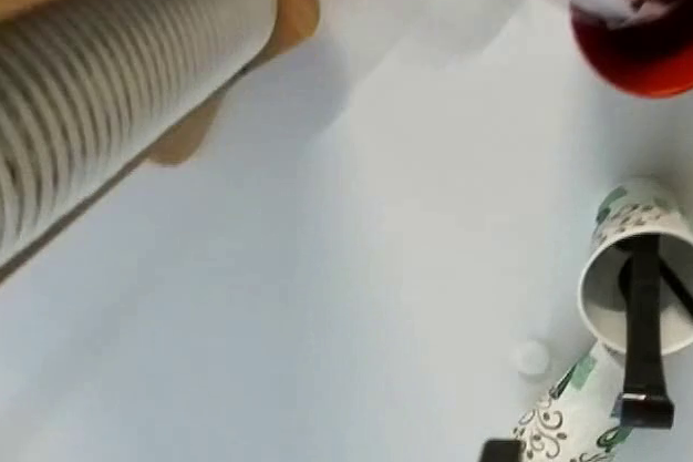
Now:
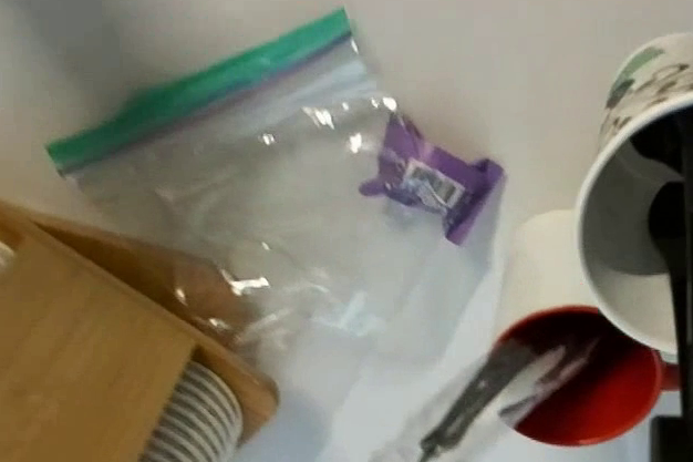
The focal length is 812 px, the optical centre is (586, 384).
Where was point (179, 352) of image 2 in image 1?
out of view
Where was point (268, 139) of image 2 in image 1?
out of view
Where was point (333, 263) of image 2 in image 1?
out of view
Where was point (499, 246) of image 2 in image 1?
out of view
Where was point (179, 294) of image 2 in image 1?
out of view
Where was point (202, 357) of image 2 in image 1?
out of view
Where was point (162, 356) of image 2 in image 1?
out of view
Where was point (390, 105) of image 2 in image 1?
out of view
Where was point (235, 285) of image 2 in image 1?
out of view
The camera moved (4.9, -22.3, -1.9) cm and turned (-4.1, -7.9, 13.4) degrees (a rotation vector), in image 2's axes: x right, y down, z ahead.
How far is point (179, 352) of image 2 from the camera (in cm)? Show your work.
Match in image 1: out of view, so can't triangulate
Depth by eye ≈ 44.8 cm
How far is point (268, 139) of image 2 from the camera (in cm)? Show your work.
Match in image 1: out of view, so can't triangulate
Depth by eye ≈ 41.8 cm
